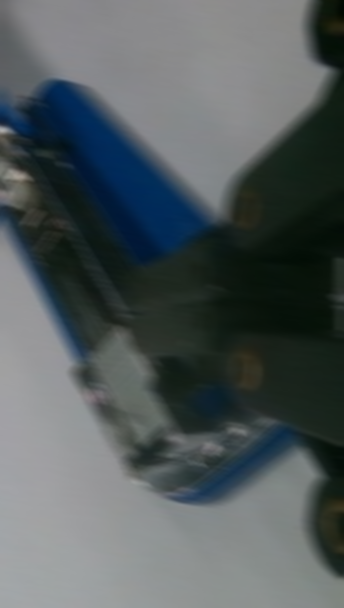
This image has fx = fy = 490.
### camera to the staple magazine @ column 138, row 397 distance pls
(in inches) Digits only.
3.4

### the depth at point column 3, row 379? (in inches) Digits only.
7.0

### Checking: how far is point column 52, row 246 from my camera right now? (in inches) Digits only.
4.9

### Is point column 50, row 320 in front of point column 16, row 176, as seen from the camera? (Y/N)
N

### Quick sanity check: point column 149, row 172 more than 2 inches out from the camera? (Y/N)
Y

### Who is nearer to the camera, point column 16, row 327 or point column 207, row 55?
point column 207, row 55

